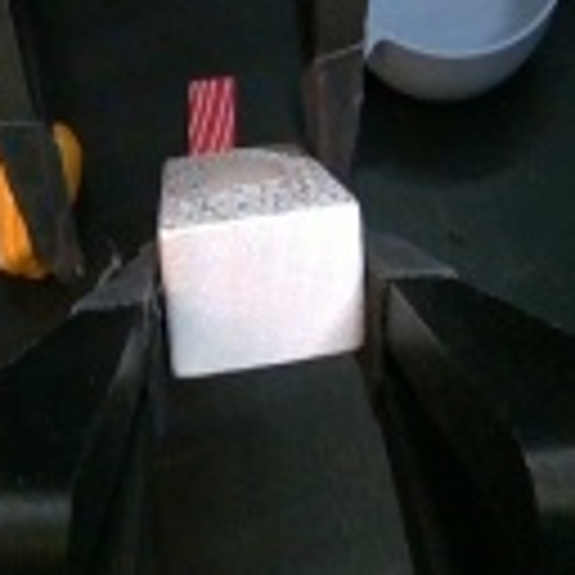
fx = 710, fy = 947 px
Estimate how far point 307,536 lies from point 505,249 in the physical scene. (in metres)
Measured point to point, point 505,249 and point 307,536 are 0.138 metres apart.

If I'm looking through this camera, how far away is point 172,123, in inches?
Point 172,123 lies at roughly 15.1 inches from the camera.

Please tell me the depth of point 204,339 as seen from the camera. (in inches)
Relative to the camera, point 204,339 sits at a depth of 5.0 inches.

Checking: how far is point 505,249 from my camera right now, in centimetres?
Point 505,249 appears at a camera distance of 34.9 centimetres.

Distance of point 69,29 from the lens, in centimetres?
Relative to the camera, point 69,29 sits at a depth of 40.9 centimetres.

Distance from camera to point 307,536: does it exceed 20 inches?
no

